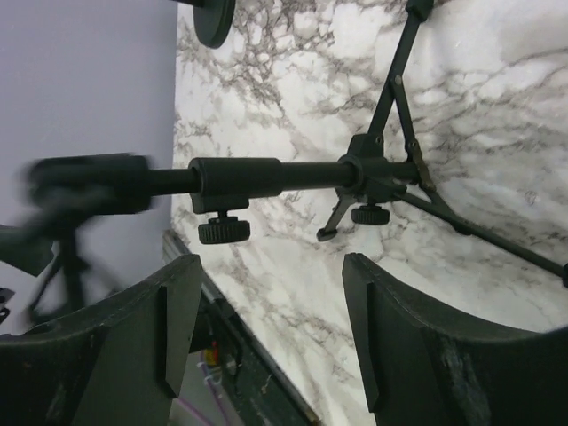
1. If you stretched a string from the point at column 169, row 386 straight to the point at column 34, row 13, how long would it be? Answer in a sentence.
The distance separating the point at column 169, row 386 and the point at column 34, row 13 is roughly 65.9 centimeters.
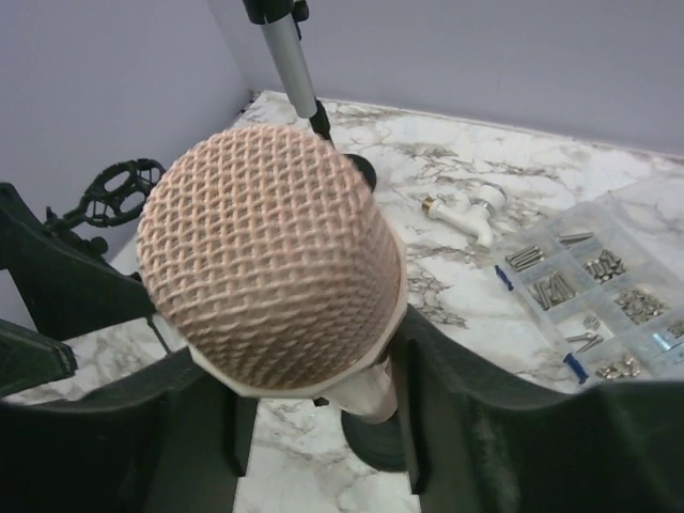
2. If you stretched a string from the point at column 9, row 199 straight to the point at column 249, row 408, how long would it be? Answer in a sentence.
The distance separating the point at column 9, row 199 and the point at column 249, row 408 is roughly 22.4 centimeters.
